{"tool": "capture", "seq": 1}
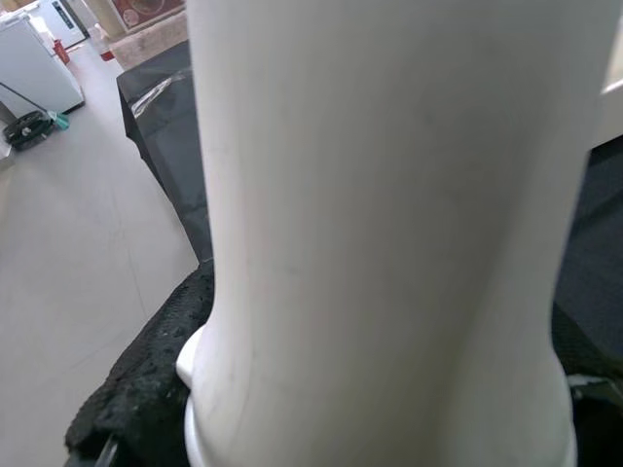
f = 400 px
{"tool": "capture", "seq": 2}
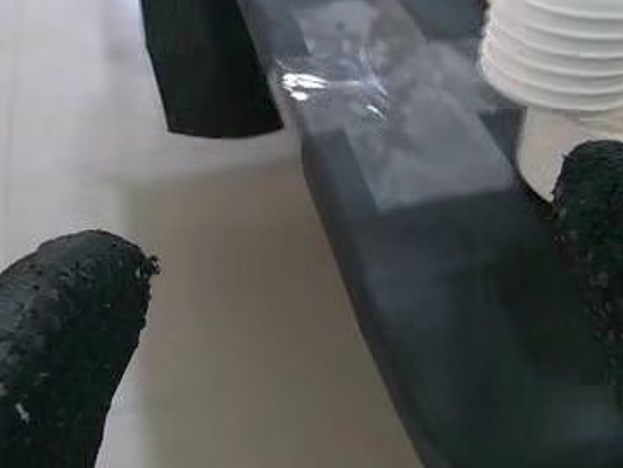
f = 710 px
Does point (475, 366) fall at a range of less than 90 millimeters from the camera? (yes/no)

no

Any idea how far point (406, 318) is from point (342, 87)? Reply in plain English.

Somewhere around 125 millimeters.

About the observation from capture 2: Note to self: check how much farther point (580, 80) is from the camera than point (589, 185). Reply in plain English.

Point (580, 80) sits 109 millimeters further back.

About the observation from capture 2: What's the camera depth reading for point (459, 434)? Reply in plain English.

It's 188 millimeters away.

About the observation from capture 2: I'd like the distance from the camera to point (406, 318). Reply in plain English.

About 214 millimeters.

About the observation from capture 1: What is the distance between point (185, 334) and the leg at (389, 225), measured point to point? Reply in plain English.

The distance is about 44 millimeters.

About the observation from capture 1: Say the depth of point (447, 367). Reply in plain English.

Looks like 52 millimeters.

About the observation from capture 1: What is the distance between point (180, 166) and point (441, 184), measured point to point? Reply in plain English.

It's about 334 millimeters.

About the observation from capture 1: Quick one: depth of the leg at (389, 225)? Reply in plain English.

The depth is 46 millimeters.

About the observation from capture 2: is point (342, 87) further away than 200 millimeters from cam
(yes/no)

yes

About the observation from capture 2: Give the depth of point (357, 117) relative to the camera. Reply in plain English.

I'd say 285 millimeters.

